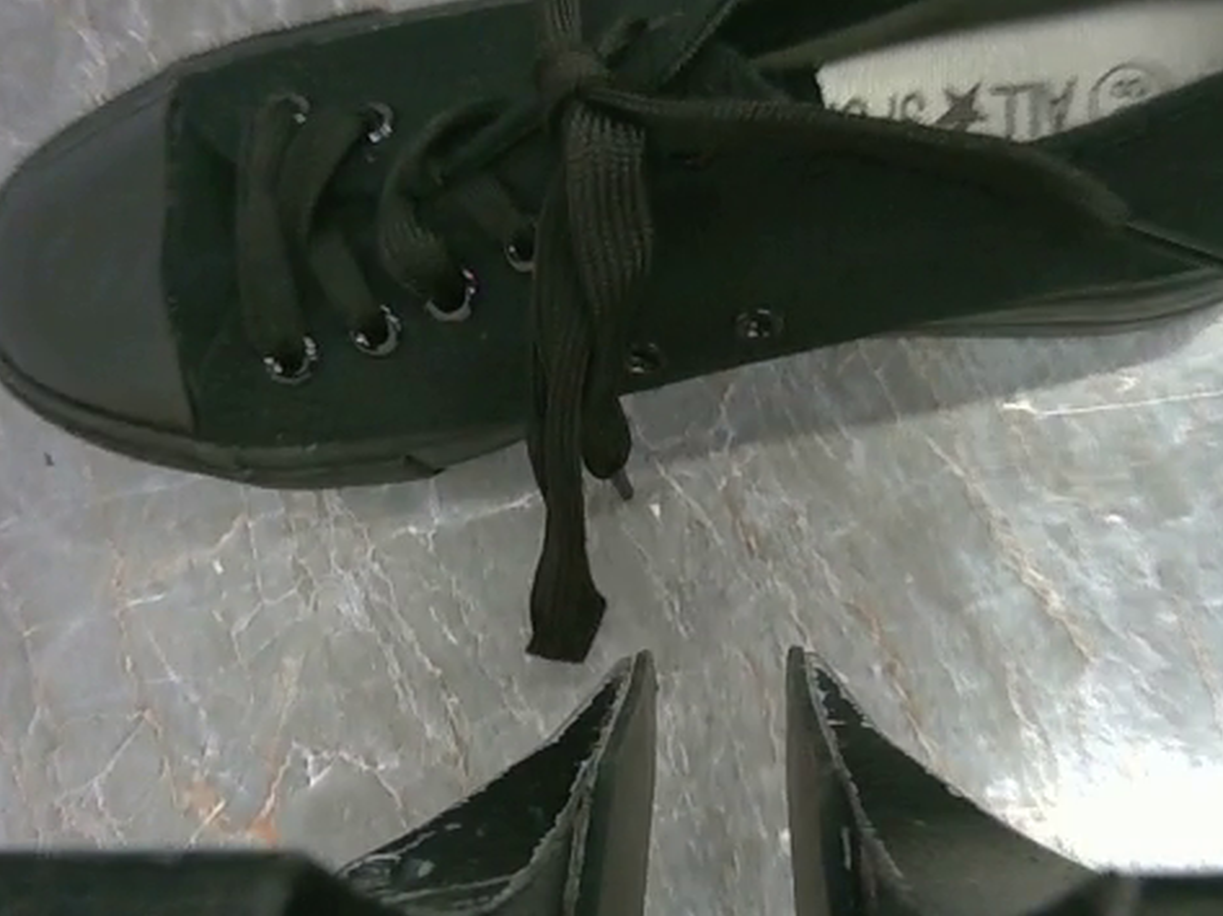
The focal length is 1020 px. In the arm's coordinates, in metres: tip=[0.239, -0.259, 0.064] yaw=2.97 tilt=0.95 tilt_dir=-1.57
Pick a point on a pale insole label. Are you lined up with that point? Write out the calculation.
Pale insole label: at (1035, 58)
Where the gripper would land if it went straight down: (784, 660)
Gap right in the picture ≈ 0.049 m
Gap up in the picture ≈ 0.105 m
Picture right, in the arm's axes = (cos(yaw), sin(yaw)) = (cos(2.97), sin(2.97)) = (-0.985, 0.171)
Picture up, in the arm's axes = (-sin(yaw), cos(yaw)) = (-0.171, -0.985)
Move = gap right * picture right + gap up * picture up = 0.049 * (-0.985, 0.171) + 0.105 * (-0.171, -0.985) = (-0.066, -0.095) m
Target = tip + move = (0.239, -0.259) + (-0.066, -0.095) = (0.173, -0.354) m
Distance to move = sqrt((-0.066)^2 + (-0.095)^2) = 0.116 m
Lined up (within 0.02 m)? 0.116 >= 0.02, so no
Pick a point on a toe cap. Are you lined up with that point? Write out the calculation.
Toe cap: at (71, 309)
Where the gripper would land if it went straight down: (784, 660)
Gap right in the picture ≈ -0.119 m
Gap up in the picture ≈ 0.064 m
Picture right, in the arm's axes = (cos(yaw), sin(yaw)) = (cos(2.97), sin(2.97)) = (-0.985, 0.171)
Picture up, in the arm's axes = (-sin(yaw), cos(yaw)) = (-0.171, -0.985)
Move = gap right * picture right + gap up * picture up = -0.119 * (-0.985, 0.171) + 0.064 * (-0.171, -0.985) = (0.106, -0.083) m
Target = tip + move = (0.239, -0.259) + (0.106, -0.083) = (0.345, -0.342) m
Distance to move = sqrt(0.106^2 + (-0.083)^2) = 0.135 m
Lined up (within 0.02 m)? 0.135 >= 0.02, so no
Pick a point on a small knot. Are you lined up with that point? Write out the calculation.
Small knot: at (570, 71)
Where the gripper would land if it went straight down: (784, 660)
Gap right in the picture ≈ -0.014 m
Gap up in the picture ≈ 0.081 m
Picture right, in the arm's axes = (cos(yaw), sin(yaw)) = (cos(2.97), sin(2.97)) = (-0.985, 0.171)
Picture up, in the arm's axes = (-sin(yaw), cos(yaw)) = (-0.171, -0.985)
Move = gap right * picture right + gap up * picture up = -0.014 * (-0.985, 0.171) + 0.081 * (-0.171, -0.985) = (0.000, -0.082) m
Target = tip + move = (0.239, -0.259) + (0.000, -0.082) = (0.239, -0.341) m
Distance to move = sqrt(0.000^2 + (-0.082)^2) = 0.082 m
Lined up (within 0.02 m)? 0.082 >= 0.02, so no
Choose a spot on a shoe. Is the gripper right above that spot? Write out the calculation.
Shoe: at (363, 249)
Where the gripper would land if it went straight down: (784, 660)
Gap right in the picture ≈ -0.062 m
Gap up in the picture ≈ 0.070 m
Picture right, in the arm's axes = (cos(yaw), sin(yaw)) = (cos(2.97), sin(2.97)) = (-0.985, 0.171)
Picture up, in the arm's axes = (-sin(yaw), cos(yaw)) = (-0.171, -0.985)
Move = gap right * picture right + gap up * picture up = -0.062 * (-0.985, 0.171) + 0.070 * (-0.171, -0.985) = (0.049, -0.080) m
Target = tip + move = (0.239, -0.259) + (0.049, -0.080) = (0.288, -0.339) m
Distance to move = sqrt(0.049^2 + (-0.080)^2) = 0.094 m
Lined up (within 0.02 m)? 0.094 >= 0.02, so no
